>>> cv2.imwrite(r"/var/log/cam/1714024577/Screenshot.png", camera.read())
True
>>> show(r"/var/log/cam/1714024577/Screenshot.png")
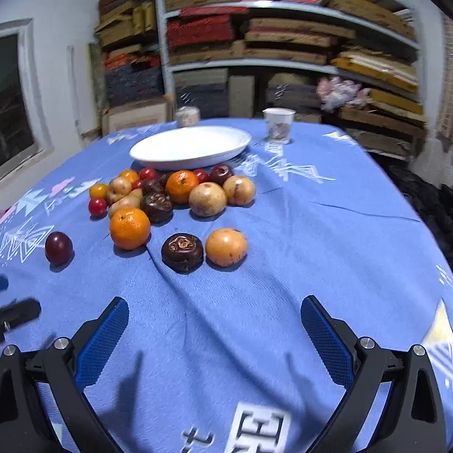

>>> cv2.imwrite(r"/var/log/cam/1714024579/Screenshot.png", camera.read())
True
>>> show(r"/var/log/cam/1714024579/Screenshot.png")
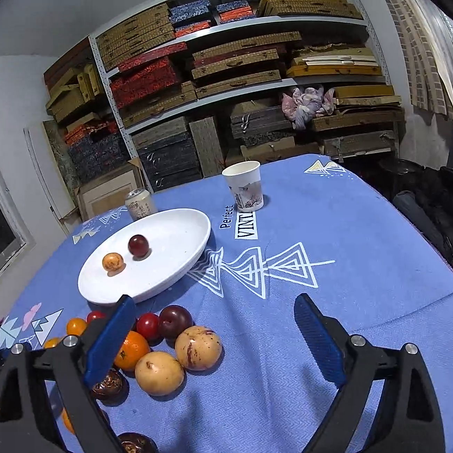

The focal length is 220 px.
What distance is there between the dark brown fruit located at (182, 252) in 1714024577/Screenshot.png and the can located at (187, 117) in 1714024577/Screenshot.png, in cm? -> 46 cm
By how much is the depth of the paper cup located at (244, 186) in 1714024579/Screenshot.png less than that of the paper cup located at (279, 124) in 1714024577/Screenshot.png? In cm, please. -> 7 cm
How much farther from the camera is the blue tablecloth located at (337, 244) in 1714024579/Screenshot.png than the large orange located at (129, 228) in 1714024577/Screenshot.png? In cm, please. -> 5 cm
